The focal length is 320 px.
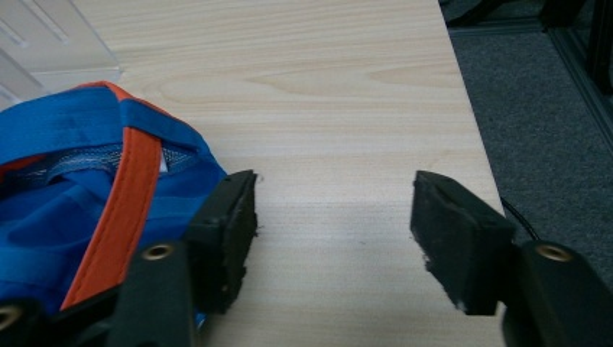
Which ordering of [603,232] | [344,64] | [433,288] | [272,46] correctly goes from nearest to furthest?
[433,288]
[344,64]
[272,46]
[603,232]

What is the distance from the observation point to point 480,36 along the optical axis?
44.22 inches

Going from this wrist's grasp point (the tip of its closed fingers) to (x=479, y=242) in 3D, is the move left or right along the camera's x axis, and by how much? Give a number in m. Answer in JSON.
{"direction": "right", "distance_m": 0.030}

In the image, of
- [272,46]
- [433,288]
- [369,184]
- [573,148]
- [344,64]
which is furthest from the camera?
[573,148]

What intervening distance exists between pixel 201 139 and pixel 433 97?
0.139 m

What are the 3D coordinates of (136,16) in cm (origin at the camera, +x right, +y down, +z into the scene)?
(-16.6, -15.4, 30.6)

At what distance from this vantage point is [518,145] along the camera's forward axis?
2.844 feet

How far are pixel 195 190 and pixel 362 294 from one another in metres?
0.089

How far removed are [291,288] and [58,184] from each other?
5.89 inches

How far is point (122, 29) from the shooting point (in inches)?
11.66

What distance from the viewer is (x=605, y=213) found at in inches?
29.06

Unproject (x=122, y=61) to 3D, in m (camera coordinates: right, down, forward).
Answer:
(-0.157, -0.096, 0.267)

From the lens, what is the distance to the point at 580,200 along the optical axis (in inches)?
30.04

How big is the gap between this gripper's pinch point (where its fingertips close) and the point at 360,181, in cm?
6.1

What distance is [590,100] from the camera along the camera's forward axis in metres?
0.914

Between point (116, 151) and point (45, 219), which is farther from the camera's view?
point (116, 151)

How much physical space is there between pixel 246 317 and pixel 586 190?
96.2 centimetres

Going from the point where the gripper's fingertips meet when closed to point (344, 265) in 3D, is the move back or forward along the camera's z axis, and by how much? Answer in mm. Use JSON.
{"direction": "forward", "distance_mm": 34}

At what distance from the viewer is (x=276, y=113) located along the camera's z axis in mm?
206

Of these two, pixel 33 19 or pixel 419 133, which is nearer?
pixel 419 133

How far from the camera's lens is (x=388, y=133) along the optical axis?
0.184 metres

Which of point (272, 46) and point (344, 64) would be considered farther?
point (272, 46)

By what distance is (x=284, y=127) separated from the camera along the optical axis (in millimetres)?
199

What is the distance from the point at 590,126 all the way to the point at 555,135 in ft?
0.327

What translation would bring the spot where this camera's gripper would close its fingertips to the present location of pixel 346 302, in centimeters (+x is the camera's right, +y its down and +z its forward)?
(0.9, 5.0, 2.5)

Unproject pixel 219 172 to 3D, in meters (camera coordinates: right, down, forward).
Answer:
(-0.041, 0.000, 0.148)
